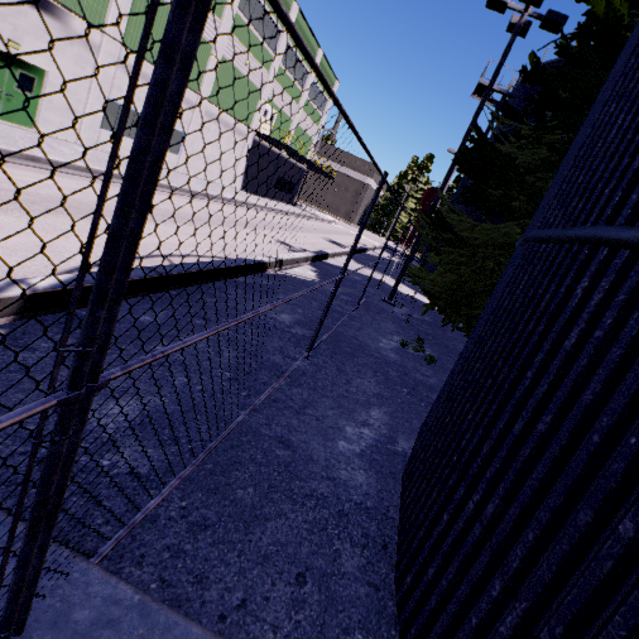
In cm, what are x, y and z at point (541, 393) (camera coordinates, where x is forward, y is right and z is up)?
(230, 131, -43)

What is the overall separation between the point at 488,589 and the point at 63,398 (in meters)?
2.20

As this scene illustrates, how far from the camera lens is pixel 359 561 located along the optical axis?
3.26 meters

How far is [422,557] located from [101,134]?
24.4m

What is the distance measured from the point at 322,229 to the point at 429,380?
29046 mm

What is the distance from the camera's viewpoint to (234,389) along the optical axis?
4.96m

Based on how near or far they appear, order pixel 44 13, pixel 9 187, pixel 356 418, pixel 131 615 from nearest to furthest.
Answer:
pixel 131 615 → pixel 356 418 → pixel 9 187 → pixel 44 13

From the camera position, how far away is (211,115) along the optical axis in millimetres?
28573

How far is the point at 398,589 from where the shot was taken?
3.08 meters

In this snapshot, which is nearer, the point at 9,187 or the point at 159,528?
the point at 159,528

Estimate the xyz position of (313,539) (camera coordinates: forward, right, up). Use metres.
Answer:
(3.29, -0.03, -1.77)

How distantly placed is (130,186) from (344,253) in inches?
884

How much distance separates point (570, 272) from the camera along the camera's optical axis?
251cm

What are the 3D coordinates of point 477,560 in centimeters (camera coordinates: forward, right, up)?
(227, 91, -137)

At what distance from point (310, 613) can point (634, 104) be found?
4171 mm

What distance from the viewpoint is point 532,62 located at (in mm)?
10798

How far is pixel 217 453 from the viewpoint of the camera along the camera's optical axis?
3.80m

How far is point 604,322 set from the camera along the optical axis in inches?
79.2

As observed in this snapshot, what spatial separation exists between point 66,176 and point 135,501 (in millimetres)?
13199

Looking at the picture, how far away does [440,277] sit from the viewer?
1246 centimetres

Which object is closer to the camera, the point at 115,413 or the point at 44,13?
the point at 115,413

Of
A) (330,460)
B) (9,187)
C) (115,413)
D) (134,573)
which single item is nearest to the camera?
(134,573)

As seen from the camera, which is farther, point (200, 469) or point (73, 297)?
point (200, 469)
